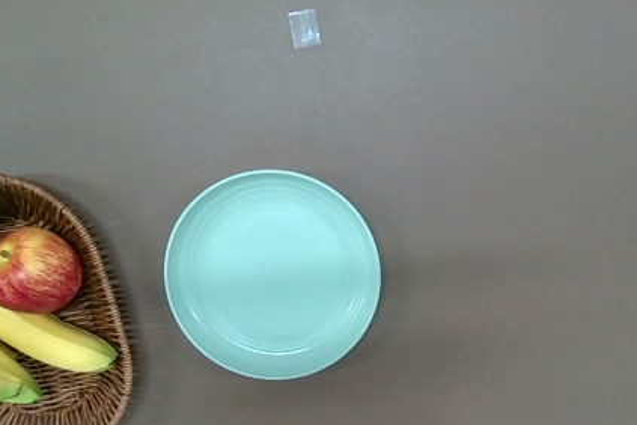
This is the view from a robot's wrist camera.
The real width of the plate at (270, 252) is roughly 0.198 m.
The camera sees the plate at (270, 252) at a depth of 0.551 m.
The distance of the plate at (270, 252) from the red-yellow apple at (29, 273) is about 0.203 m.
